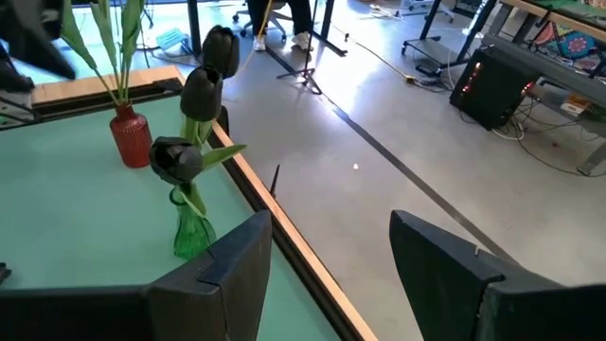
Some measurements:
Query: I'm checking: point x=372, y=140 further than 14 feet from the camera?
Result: No
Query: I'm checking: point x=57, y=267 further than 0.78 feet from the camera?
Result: Yes
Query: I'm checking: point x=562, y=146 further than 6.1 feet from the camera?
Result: Yes
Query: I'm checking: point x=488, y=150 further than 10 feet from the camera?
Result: No
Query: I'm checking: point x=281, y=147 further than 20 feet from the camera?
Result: No
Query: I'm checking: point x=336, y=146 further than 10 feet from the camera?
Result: No
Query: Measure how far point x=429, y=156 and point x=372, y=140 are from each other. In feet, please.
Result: Just about 1.3 feet.
